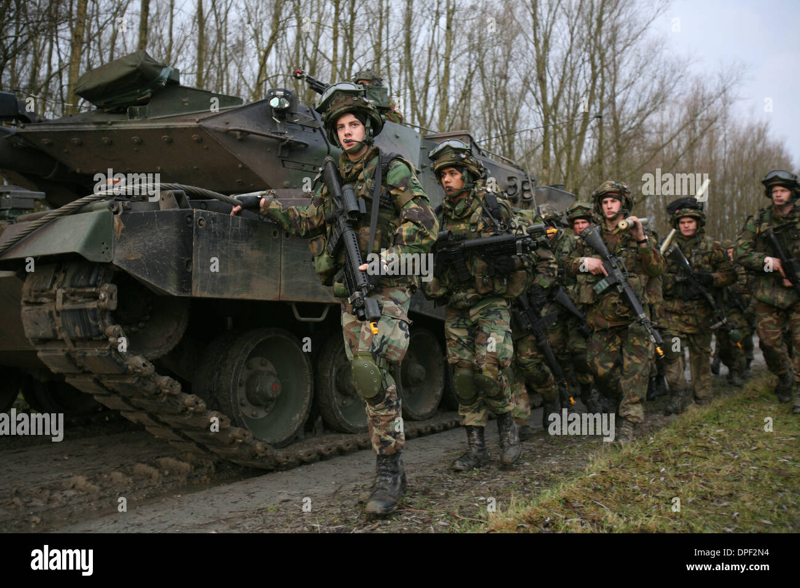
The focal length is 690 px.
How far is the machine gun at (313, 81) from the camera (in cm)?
596.5
